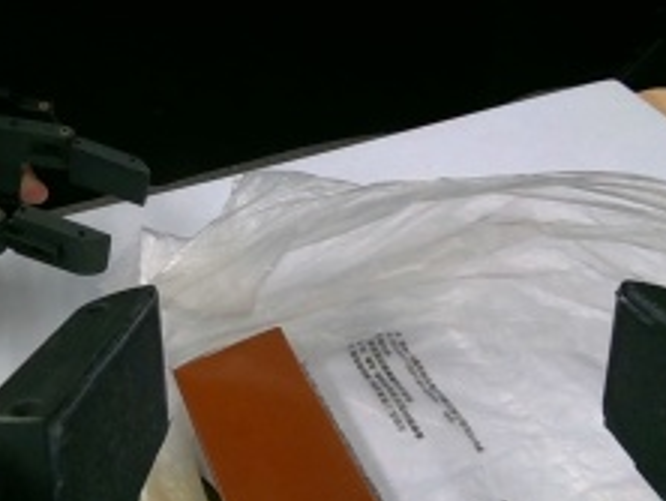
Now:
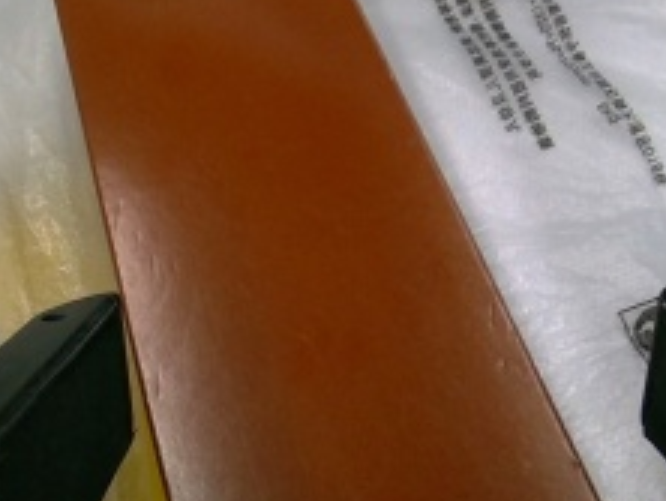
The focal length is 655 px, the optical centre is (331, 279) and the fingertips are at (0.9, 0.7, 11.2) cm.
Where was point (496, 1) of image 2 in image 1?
[387, 360]
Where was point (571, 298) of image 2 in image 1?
out of view
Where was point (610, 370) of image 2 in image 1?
out of view
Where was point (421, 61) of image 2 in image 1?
[350, 397]
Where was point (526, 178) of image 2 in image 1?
[411, 455]
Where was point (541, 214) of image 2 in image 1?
[420, 474]
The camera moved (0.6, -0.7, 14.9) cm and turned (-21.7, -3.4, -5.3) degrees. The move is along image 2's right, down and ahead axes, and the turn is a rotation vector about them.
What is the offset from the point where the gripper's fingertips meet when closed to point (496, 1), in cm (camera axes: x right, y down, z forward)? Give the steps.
In image 1: (387, 360)
Lens distortion: small
Corrected for the turn = (387, 360) rotated by (21.7, 3.4, 5.3) degrees = (433, 115)
Disparity in y = 115 - 1 = 114 px
Pixels from centre = 115 - 279 = -164 px
Depth = (focal length * move down - pixels from centre * move ahead) / disparity = (655 * (-0.7) - (-164) * 14.9) / 114 = (-458.5 - (-2443.6)) / 114 = 1985.1 / 114 = 17.4 cm
Right of the camera = (x - centre x) * depth / focal length = (496 - 331) * 17.4 / 655 = 4.4 cm
Down from the camera = (y - centre y) * depth / focal length = (1 - 279) * 17.4 / 655 = -7.4 cm
From the fingertips = (right, down, depth) - fingertips = (4.4, -7.4, 17.4) - (0.9, 0.7, 11.2) = (3.5, -8.1, 6.2) cm
Would closing now pinch that exact spot? no
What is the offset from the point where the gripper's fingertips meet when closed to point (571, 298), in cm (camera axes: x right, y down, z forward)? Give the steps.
In image 1: out of view, so can't triangulate
Depth by eye ≈ 14.1 cm
Right of the camera = (x - centre x) * depth / focal length = (571 - 331) * 14.1 / 655 = 5.2 cm
Down from the camera = (y - centre y) * depth / focal length = (298 - 279) * 14.1 / 655 = 0.4 cm
From the fingertips = (right, down, depth) - fingertips = (5.2, 0.4, 14.1) - (0.9, 0.7, 11.2) = (4.3, -0.3, 2.9) cm
Would closing now pinch that exact spot? no
